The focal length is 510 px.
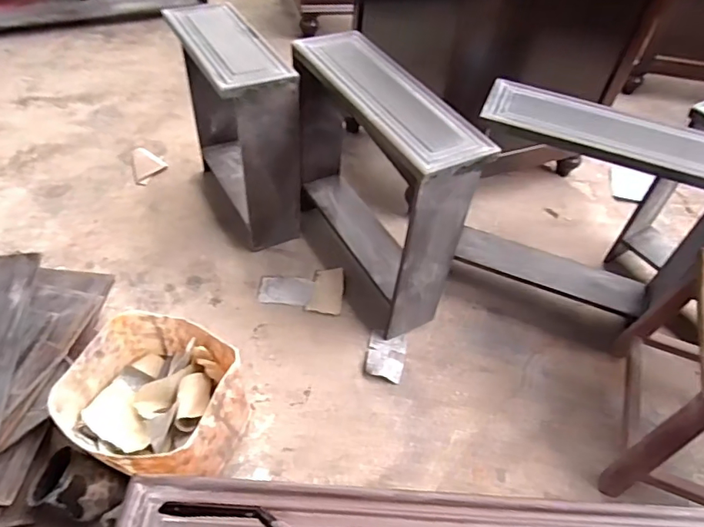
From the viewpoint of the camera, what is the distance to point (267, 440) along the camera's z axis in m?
0.83

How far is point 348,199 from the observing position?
1.12m

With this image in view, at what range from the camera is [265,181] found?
0.95 m

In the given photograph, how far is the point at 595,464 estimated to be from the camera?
0.82 metres

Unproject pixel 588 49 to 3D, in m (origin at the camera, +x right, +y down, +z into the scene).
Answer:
(0.510, -0.462, 1.081)

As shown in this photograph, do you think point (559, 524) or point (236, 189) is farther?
point (236, 189)

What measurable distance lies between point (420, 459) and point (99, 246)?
78.0cm

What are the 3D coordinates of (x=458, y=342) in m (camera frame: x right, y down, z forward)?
(0.203, 0.150, 0.963)

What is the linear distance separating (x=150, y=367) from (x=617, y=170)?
3.994 feet

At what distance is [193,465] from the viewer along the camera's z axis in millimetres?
665

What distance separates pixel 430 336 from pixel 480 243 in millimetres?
232

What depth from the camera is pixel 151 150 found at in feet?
4.24

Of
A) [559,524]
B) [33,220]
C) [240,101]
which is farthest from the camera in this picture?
[33,220]

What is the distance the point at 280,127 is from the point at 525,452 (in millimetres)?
696

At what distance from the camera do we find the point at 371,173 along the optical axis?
135.7cm

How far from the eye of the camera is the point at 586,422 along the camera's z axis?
0.86 meters

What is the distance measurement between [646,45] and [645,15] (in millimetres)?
596

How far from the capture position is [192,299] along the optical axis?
1.00 m

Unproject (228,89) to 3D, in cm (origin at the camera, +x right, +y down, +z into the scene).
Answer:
(-19.6, -27.7, 81.2)

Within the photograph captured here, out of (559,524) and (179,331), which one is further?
(179,331)

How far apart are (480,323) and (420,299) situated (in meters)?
0.16

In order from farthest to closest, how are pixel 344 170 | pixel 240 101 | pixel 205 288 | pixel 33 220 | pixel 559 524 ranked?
pixel 344 170 → pixel 33 220 → pixel 205 288 → pixel 240 101 → pixel 559 524

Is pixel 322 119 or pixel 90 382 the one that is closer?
pixel 90 382
